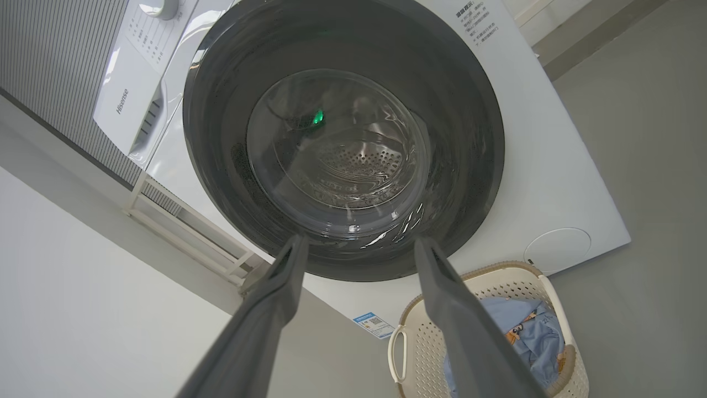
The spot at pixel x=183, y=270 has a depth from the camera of one hundred fifty-two centimetres.
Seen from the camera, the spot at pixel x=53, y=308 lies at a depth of one hundred eighteen centimetres.
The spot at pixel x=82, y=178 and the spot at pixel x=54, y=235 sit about fifty-four centimetres from each other.
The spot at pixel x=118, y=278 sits one hundred twenty-six centimetres from the camera.
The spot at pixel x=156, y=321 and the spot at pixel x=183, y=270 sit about twenty-eight centimetres from each other.
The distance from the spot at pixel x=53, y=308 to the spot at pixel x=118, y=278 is thirty centimetres.
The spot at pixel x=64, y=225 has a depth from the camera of one hundred sixteen centimetres.
